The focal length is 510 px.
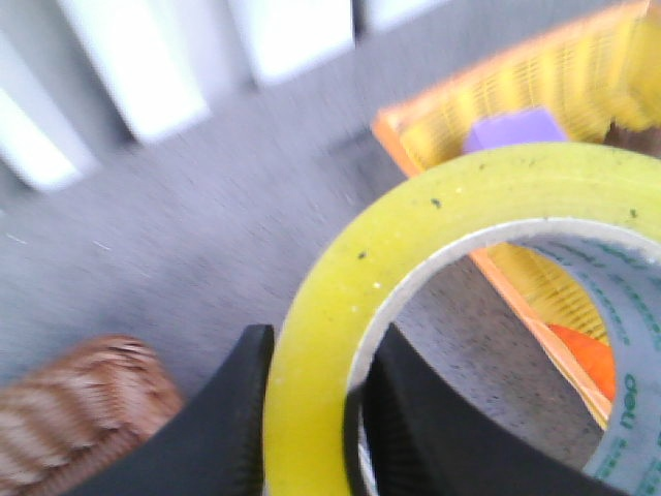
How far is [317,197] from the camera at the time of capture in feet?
1.494

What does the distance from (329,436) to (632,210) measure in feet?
0.222

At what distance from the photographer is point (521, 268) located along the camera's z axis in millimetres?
379

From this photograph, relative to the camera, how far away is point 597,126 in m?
0.439

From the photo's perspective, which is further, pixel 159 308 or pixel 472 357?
pixel 159 308

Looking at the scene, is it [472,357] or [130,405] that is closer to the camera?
[130,405]

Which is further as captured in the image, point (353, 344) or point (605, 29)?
point (605, 29)

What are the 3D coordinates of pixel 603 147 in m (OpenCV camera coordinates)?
(0.050, -0.014, 0.094)

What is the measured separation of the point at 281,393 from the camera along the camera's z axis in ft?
0.298

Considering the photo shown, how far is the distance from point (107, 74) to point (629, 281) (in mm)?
427

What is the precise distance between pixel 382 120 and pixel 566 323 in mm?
201

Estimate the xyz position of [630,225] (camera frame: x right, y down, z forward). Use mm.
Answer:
(54, 0, 92)

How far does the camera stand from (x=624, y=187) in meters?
0.093

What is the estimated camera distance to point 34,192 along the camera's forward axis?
47.4 cm

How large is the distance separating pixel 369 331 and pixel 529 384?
0.305 metres

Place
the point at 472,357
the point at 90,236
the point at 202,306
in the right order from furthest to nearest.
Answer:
the point at 90,236 → the point at 202,306 → the point at 472,357

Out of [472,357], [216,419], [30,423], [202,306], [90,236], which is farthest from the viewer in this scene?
[90,236]

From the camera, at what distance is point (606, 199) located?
92 millimetres

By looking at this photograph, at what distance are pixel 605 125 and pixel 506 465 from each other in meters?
0.449

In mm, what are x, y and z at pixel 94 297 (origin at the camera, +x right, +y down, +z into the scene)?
(-191, 58, 412)

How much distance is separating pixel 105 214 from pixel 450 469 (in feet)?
1.485

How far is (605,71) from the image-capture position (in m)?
0.448

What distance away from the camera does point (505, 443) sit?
2.73 inches
